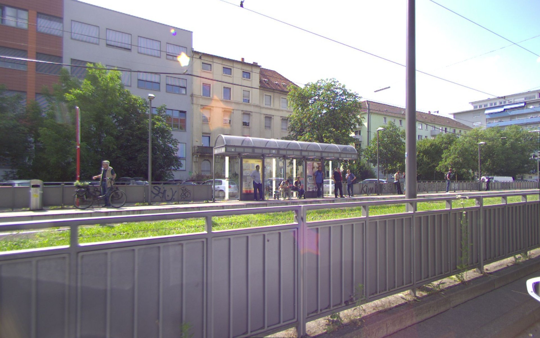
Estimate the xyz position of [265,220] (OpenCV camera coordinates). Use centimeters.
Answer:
(-21, 154, 909)

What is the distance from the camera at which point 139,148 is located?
21458mm

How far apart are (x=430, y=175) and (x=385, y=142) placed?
17.9m

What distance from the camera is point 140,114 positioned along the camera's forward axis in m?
23.5

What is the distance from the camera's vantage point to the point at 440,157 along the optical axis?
1665 inches

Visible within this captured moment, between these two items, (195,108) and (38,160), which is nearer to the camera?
(38,160)

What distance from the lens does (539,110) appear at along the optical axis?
7678 centimetres

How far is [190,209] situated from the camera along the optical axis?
10592mm

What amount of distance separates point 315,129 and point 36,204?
26.5m

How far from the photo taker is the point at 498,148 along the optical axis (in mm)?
54057

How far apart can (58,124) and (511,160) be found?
70.4 m

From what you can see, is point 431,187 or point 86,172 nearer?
point 86,172

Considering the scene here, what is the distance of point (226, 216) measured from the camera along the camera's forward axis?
9.88 m

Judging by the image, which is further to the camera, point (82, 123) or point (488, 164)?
point (488, 164)

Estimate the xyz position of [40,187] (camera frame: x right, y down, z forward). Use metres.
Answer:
(-8.46, 0.58, 10.13)

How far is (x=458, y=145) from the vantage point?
41688 millimetres

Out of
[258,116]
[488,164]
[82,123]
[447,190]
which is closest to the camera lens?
[82,123]

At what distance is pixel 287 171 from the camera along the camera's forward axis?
103 feet

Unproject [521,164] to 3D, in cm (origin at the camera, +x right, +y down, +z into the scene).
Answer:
(5181, -131, 5754)

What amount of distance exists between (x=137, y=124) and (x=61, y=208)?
12841 mm

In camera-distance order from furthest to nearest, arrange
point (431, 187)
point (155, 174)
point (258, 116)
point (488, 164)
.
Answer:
point (488, 164) → point (258, 116) → point (155, 174) → point (431, 187)

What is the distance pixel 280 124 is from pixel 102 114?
29.4m

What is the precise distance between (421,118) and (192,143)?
179 ft
